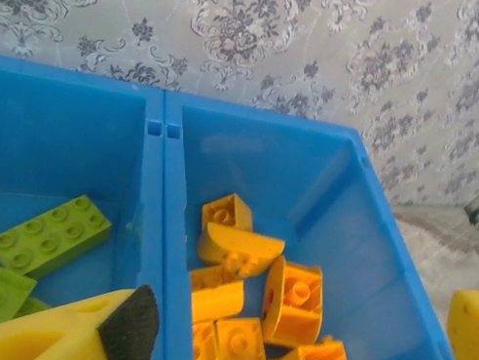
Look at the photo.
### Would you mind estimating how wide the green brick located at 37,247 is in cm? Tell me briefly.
Somewhere near 3.6 cm.

